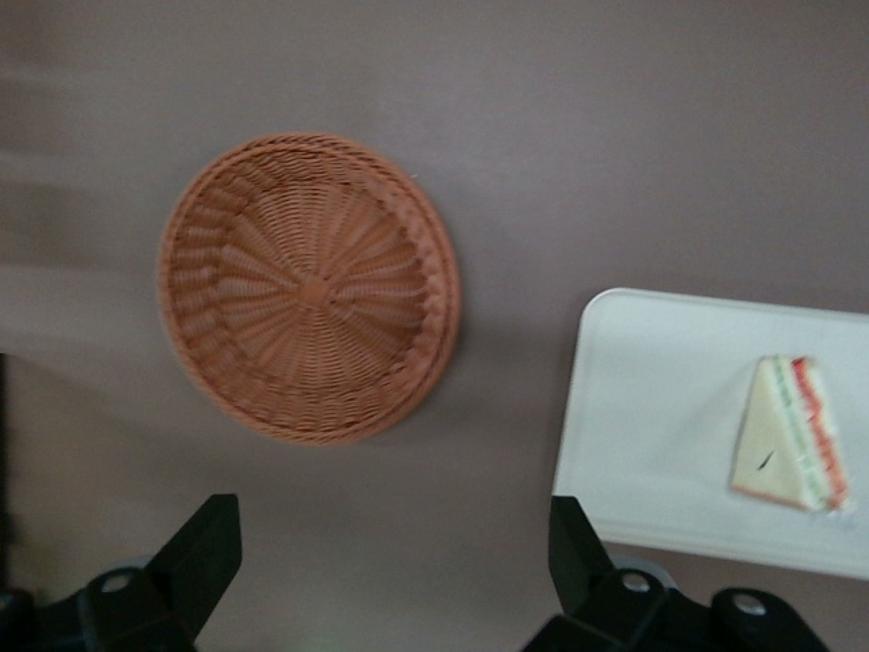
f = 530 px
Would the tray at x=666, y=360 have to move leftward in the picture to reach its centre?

yes

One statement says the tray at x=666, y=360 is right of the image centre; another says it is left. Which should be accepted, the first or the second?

the first

